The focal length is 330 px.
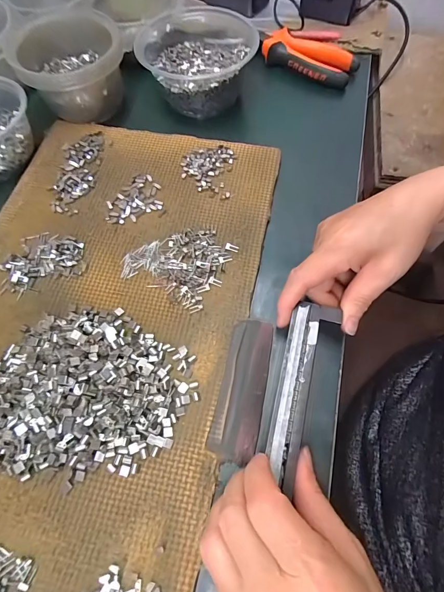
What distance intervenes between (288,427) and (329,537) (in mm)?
62

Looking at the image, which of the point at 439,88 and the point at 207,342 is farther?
the point at 439,88

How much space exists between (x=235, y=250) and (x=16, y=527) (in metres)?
0.260

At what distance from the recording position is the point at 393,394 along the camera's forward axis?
0.296m

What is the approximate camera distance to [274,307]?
0.290 m

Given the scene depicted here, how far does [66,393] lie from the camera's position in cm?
24.1

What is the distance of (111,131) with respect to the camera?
0.379m

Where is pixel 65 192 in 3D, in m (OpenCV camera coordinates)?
(-0.160, -0.106, 0.342)

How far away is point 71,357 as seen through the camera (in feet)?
0.824

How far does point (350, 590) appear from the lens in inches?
6.14

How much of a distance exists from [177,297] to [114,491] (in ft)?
0.492

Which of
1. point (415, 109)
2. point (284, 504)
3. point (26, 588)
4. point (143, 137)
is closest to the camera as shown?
point (284, 504)

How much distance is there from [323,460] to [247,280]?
0.503 feet

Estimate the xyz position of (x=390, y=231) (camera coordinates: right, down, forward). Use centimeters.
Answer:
(12.1, -4.7, 23.0)

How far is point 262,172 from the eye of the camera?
343mm

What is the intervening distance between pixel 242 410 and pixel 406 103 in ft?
1.465

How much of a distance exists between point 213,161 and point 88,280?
0.178m

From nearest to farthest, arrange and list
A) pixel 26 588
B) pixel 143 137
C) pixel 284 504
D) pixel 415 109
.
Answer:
pixel 284 504 → pixel 26 588 → pixel 143 137 → pixel 415 109

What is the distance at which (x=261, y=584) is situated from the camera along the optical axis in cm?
16.0

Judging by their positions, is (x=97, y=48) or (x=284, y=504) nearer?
(x=284, y=504)

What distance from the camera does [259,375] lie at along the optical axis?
0.257 meters

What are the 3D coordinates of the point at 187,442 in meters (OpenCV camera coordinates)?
(-0.025, 0.106, 0.240)

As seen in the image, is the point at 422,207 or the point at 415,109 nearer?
the point at 422,207
